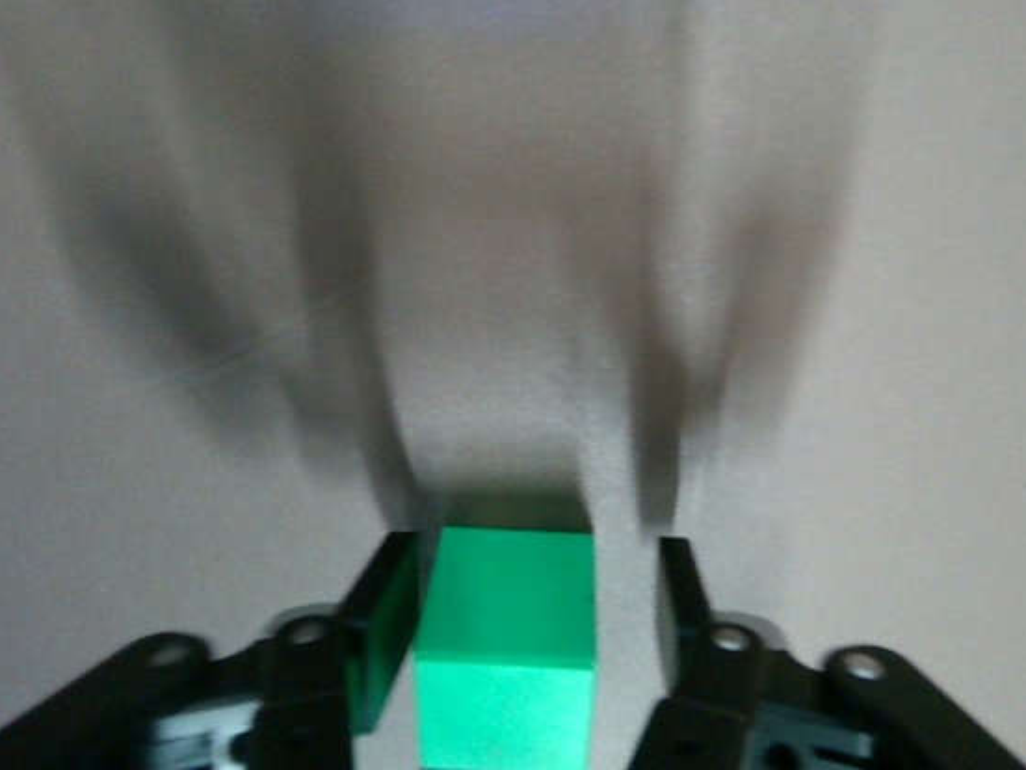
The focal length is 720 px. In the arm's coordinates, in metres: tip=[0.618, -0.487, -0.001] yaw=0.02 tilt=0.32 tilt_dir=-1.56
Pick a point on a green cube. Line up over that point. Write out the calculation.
Green cube: pixel (510, 640)
Spot straight below the gripper: (536, 604)
Offset right in the image: about -0.003 m
Offset up in the image: about 0.016 m, ignoring height (the point only appears below the landing spot because of the viewpoint)
Image right, in the arm's axes = (cos(yaw), sin(yaw)) = (cos(0.02), sin(0.02)) = (1.000, 0.020)
Image up, in the arm's axes = (-sin(yaw), cos(yaw)) = (-0.020, 1.000)
Move = offset right * image right + offset up * image up = -0.003 * (1.000, 0.020) + 0.016 * (-0.020, 1.000) = (-0.003, 0.016) m
Goal = tip + move = (0.618, -0.487) + (-0.003, 0.016) = (0.615, -0.471) m
Distance to move = sqrt((-0.003)^2 + 0.016^2) = 0.016 m
Lined up before the move (within 0.02 m)? 0.016 < 0.02, so yes
